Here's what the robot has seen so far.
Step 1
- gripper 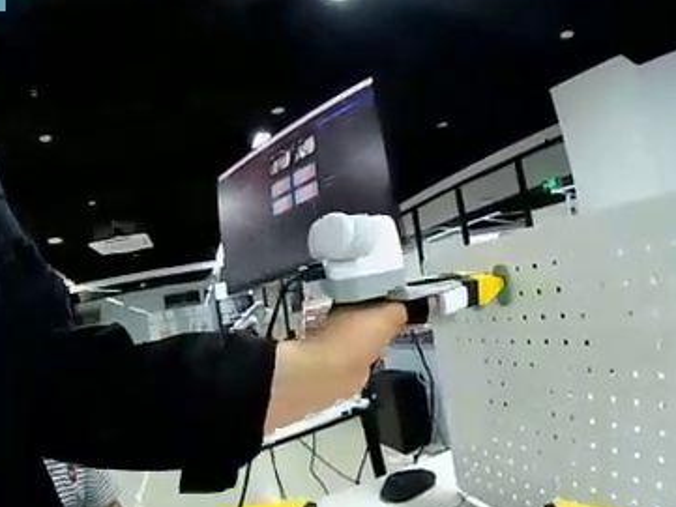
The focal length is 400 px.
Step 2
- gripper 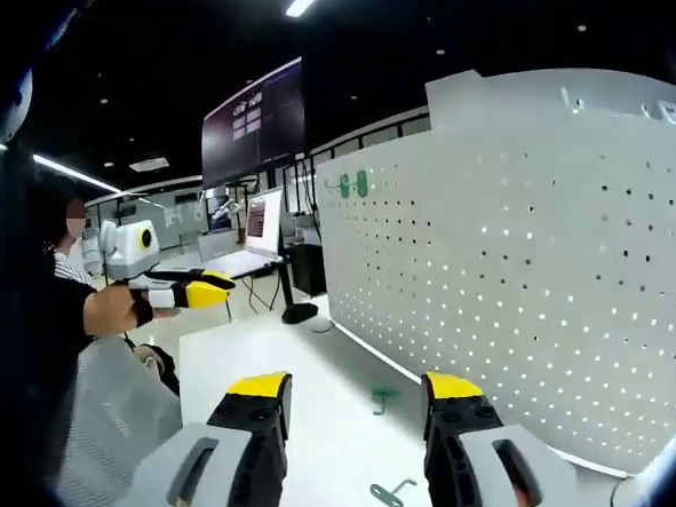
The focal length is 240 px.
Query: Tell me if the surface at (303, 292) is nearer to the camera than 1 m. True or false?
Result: false
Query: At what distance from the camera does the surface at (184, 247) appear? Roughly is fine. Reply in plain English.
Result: The surface at (184, 247) has a depth from the camera of 4.8 m.
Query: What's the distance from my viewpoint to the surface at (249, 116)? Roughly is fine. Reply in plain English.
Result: The z-distance from the camera to the surface at (249, 116) is 0.7 m.
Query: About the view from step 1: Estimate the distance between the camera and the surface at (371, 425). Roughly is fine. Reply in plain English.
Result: The surface at (371, 425) lies at roughly 0.9 m from the camera.
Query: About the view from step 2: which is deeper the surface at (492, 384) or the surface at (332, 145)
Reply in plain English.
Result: Comparing the surface at (492, 384) with the surface at (332, 145), the object at greater depth is the surface at (332, 145).
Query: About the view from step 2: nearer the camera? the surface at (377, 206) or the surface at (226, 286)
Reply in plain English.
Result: The surface at (377, 206) and the surface at (226, 286) differ in depth, and the closer of them is the surface at (226, 286).
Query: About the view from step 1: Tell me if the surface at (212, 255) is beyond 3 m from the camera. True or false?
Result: true
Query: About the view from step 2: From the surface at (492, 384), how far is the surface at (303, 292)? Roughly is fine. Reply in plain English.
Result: The vector from the surface at (492, 384) to the surface at (303, 292) has a length of 2.8 m.
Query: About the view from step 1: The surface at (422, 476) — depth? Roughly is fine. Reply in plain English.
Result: The estimated depth of the surface at (422, 476) from the camera is 0.6 m.
